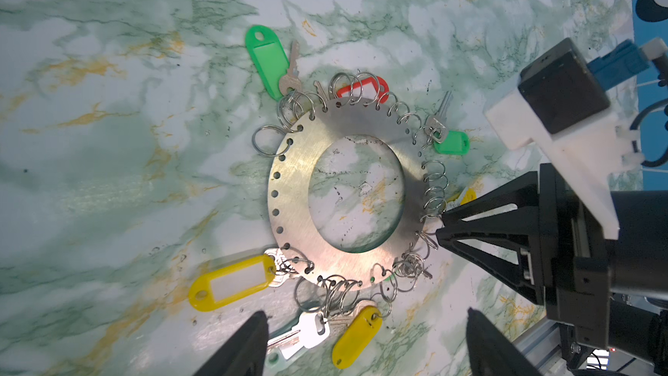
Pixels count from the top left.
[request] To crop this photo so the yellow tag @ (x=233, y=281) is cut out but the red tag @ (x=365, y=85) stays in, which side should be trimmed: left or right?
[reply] left
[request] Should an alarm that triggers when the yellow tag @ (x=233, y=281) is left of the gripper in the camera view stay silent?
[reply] no
